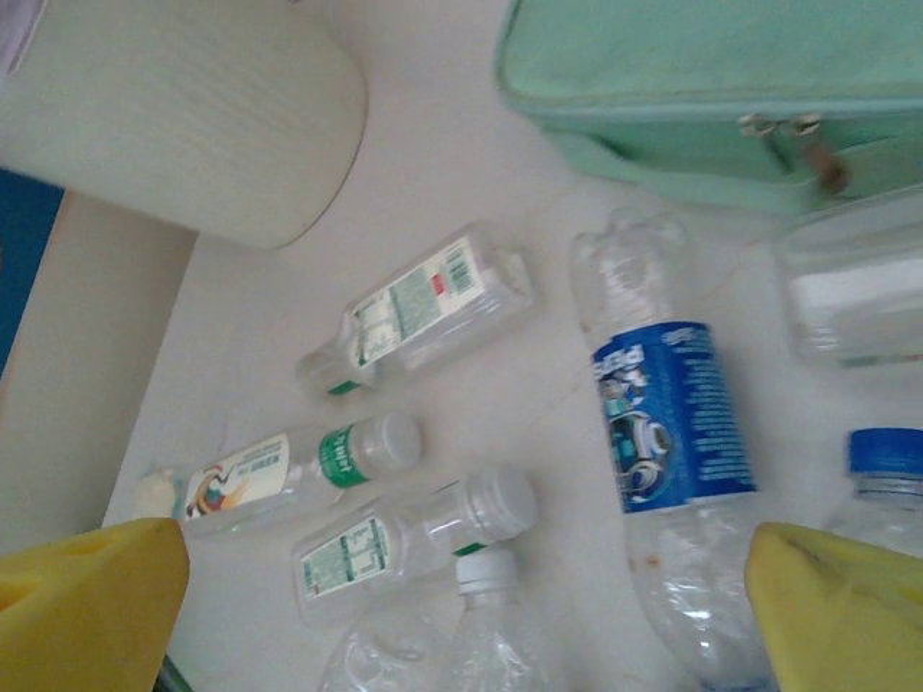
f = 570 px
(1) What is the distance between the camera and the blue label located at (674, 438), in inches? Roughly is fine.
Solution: 9
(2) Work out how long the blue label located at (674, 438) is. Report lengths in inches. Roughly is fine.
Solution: 3
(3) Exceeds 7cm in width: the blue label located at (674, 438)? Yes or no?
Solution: no
